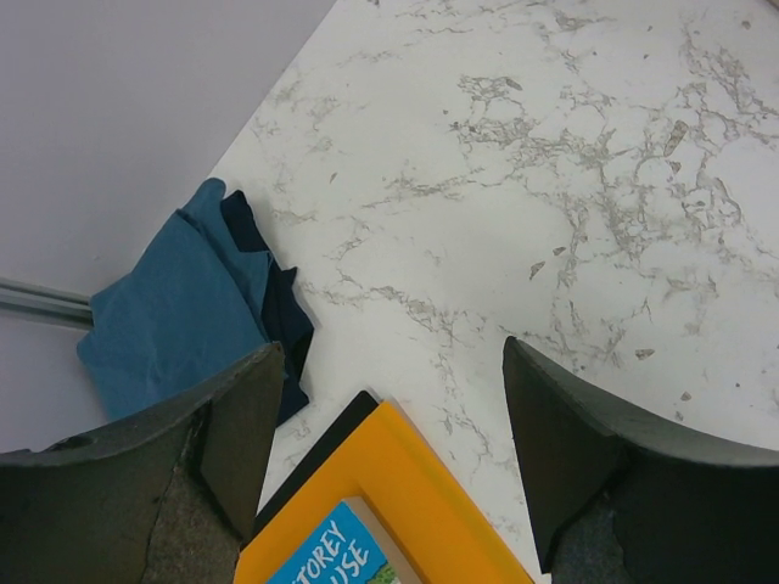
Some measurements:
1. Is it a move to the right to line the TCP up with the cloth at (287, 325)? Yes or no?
no
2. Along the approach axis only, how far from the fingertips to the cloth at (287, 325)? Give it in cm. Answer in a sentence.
The cloth at (287, 325) is 16.8 cm ahead.
